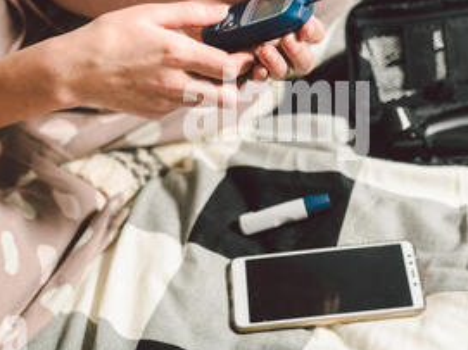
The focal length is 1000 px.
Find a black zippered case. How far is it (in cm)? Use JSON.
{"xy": [442, 78], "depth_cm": 86.6}
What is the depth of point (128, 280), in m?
0.774
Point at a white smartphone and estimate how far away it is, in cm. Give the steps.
Position in the image: (325, 287)
Edges: (232, 295), (418, 278)
Size in the image = sqrt((418 - 232)^2 + (295 - 278)^2) = 187 px
True size ≈ 14.3 cm
Distance = focal length * true size / size in the image = 1000 * 14.3 / 187 = 76.5 cm
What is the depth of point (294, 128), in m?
0.861
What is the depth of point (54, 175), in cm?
81.0
